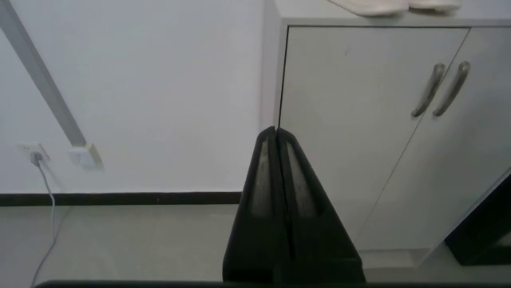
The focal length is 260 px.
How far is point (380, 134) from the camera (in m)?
0.440
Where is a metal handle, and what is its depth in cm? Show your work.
Pixel: (464, 69)
Opposite edges: (438, 116), (468, 63)
Apparent size = sqrt((468 - 438)**2 + (116 - 63)**2) = 61 px
Actual size ~ 8.6 cm
Distance = focal length * actual size / apparent size = 260 * 8.6 / 61 = 36.7 cm
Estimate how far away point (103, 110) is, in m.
0.657
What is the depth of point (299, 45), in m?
0.329
